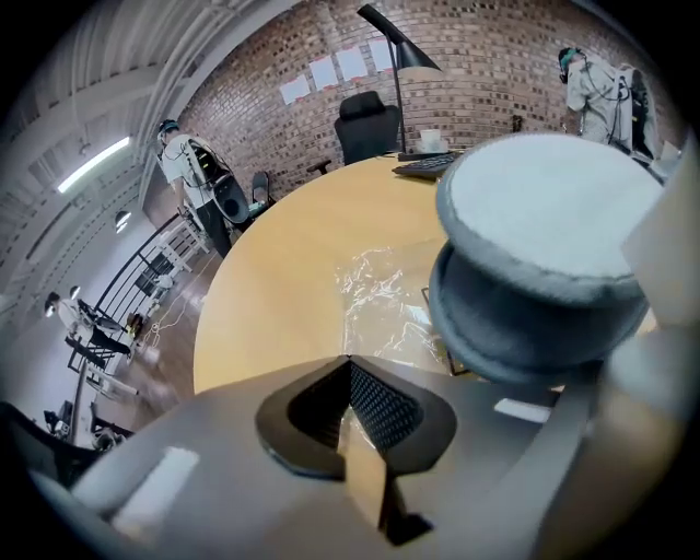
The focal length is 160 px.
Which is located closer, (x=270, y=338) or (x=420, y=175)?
(x=270, y=338)

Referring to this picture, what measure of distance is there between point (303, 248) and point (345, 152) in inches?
53.20

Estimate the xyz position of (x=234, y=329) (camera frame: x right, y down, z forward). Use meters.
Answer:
(-0.134, 0.061, 0.168)

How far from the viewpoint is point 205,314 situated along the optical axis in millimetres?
208

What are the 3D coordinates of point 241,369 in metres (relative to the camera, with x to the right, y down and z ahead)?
(-0.103, 0.088, 0.130)

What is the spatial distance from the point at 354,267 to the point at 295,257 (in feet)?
0.320

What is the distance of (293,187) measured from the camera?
194.4 cm

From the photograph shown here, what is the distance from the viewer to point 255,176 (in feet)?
6.081

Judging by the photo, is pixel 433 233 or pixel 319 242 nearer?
pixel 433 233

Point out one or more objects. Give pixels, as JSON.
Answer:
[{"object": "empty clear plastic bag", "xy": [383, 295]}]

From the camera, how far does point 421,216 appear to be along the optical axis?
0.216 metres

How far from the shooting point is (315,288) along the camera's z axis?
0.177 m

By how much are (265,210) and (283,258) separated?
2142 millimetres

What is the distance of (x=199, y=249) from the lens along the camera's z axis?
293.7cm

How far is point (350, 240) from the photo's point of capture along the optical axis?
221mm

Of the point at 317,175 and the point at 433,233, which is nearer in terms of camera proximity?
the point at 433,233

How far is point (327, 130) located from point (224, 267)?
70.26 inches

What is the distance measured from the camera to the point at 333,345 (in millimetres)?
126
